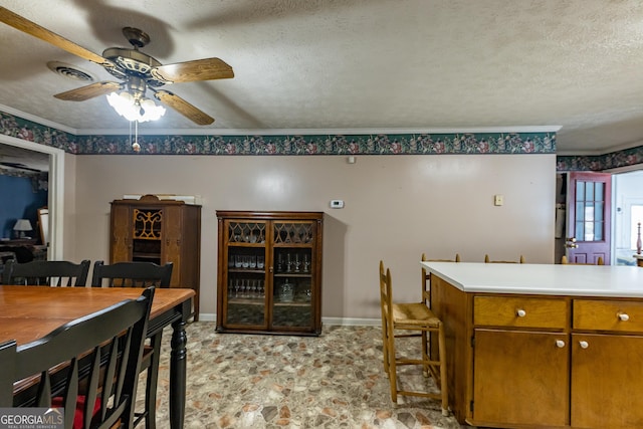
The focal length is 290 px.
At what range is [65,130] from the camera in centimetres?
346

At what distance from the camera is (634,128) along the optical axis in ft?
10.6

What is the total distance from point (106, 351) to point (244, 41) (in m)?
1.71

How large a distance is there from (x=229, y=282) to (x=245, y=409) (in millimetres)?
1466

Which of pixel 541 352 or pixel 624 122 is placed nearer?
pixel 541 352

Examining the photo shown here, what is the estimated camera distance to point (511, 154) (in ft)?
10.8

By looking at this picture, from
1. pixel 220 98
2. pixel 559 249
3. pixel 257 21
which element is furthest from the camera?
pixel 559 249

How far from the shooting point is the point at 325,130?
3.42m

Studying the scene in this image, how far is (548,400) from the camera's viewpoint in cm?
161

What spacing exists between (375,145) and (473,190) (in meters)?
1.24

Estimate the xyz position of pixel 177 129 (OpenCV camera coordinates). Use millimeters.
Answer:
(-1721, -1019, 3463)

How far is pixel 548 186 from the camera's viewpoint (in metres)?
3.24

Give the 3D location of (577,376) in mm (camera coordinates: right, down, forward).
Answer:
(1391, 880, 1579)

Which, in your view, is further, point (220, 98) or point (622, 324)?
point (220, 98)

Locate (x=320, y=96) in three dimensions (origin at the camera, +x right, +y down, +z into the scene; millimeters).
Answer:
(-4, -1018, 2514)

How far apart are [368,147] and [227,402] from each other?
279cm

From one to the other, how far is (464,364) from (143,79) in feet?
8.02

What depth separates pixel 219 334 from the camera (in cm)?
309

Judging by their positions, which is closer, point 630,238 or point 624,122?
point 624,122

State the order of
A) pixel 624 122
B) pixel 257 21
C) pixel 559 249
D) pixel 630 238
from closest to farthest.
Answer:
pixel 257 21 → pixel 624 122 → pixel 559 249 → pixel 630 238

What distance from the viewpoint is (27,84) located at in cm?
232

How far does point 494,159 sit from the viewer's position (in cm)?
330

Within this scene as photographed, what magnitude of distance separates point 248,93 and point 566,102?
9.15 feet
